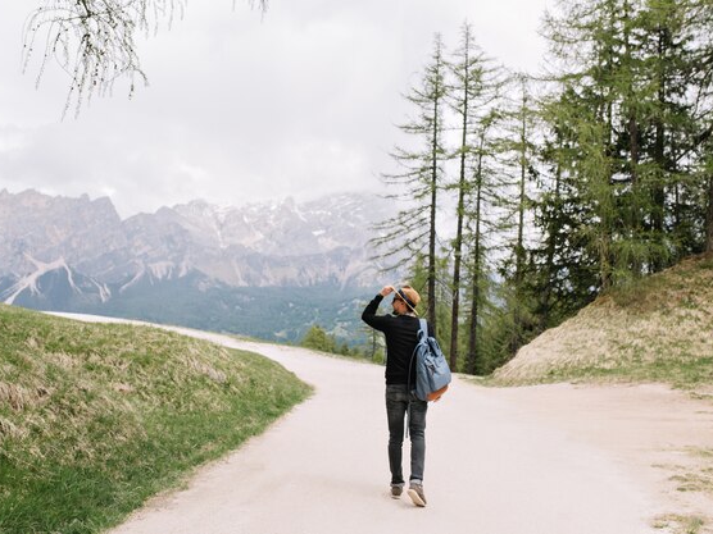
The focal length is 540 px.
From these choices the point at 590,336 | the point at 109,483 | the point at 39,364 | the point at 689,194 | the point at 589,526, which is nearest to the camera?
the point at 589,526

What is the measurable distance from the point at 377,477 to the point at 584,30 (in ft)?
67.7

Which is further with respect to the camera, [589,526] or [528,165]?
[528,165]

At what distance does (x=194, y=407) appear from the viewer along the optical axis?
10.2 meters

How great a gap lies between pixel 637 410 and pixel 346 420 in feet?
21.0

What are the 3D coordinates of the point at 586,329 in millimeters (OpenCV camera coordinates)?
(8249, 2251, 19304)

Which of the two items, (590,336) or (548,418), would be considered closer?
(548,418)

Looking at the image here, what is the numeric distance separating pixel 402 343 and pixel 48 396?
491 cm

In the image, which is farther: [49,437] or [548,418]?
[548,418]

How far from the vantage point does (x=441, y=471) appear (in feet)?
23.2

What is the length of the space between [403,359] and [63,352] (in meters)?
7.78

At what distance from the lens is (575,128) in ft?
65.0

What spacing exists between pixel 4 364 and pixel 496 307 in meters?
24.4

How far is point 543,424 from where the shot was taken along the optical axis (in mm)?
10923

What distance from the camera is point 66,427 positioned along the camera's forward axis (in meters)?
6.92

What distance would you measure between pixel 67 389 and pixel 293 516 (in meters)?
4.27

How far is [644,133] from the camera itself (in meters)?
23.2

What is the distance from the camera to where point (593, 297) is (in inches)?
953

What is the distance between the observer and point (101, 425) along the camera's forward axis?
7.38 m

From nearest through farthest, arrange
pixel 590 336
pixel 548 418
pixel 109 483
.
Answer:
pixel 109 483
pixel 548 418
pixel 590 336

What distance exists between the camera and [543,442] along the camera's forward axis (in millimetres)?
9104

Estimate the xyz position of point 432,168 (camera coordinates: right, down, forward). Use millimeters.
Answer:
(3972, -5128, 28118)

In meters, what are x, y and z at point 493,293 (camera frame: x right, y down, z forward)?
(7.15, 1.41, 28.27)
